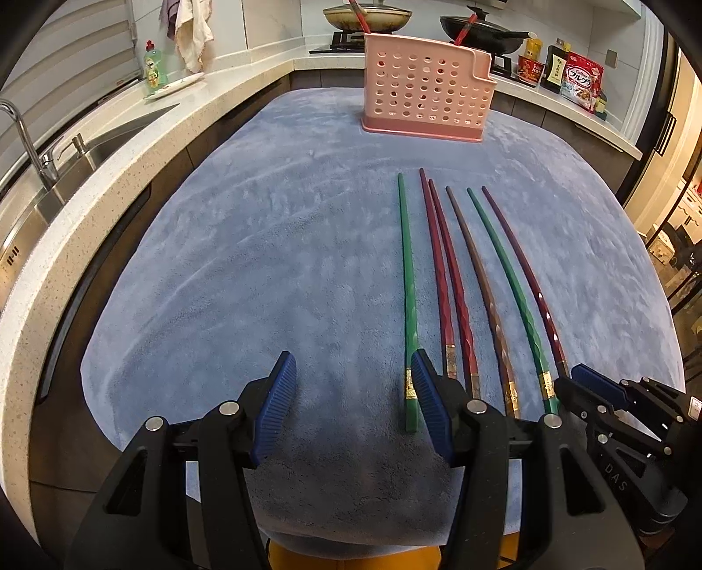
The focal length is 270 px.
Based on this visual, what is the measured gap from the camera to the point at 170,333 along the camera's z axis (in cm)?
16.4

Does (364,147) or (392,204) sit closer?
(392,204)

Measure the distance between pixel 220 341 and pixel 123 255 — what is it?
208 mm

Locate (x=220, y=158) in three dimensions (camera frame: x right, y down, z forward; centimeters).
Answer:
(-17.5, -16.8, 30.0)

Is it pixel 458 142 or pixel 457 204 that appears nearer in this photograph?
pixel 457 204

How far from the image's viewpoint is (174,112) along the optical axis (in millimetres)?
319

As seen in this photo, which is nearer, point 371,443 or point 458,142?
point 371,443

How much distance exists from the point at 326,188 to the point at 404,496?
0.258 metres

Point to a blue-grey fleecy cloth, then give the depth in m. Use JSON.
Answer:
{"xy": [272, 245], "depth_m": 0.210}

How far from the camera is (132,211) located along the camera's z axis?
236mm

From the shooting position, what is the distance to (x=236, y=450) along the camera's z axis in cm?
6.1

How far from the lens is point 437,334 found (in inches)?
6.68

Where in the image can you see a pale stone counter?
[121, 168]

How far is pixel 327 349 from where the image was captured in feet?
0.534

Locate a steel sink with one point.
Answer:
(30, 209)

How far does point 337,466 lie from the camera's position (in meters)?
0.123

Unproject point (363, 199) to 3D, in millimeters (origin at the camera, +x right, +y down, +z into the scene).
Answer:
(11, -79, 243)

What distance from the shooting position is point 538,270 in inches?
7.98

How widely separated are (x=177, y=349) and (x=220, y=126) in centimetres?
41.5

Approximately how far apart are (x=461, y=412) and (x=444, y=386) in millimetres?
16
